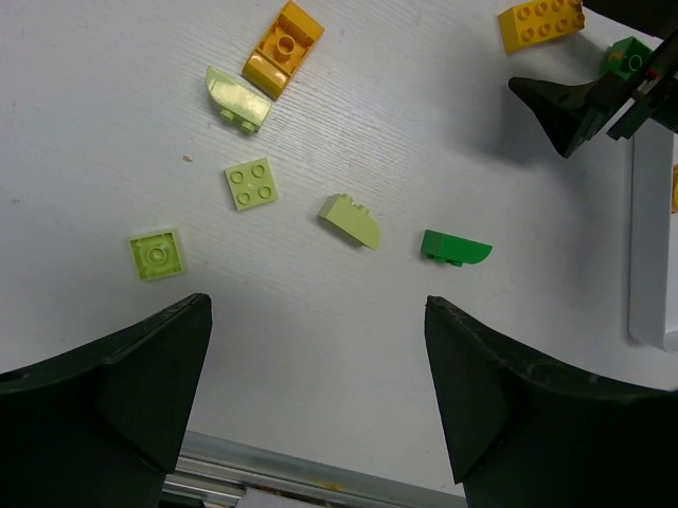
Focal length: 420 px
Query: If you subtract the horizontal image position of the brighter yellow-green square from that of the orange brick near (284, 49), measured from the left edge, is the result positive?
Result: yes
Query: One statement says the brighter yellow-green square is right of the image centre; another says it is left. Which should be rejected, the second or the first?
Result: the first
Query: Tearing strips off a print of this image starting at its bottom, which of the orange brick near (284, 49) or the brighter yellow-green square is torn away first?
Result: the brighter yellow-green square
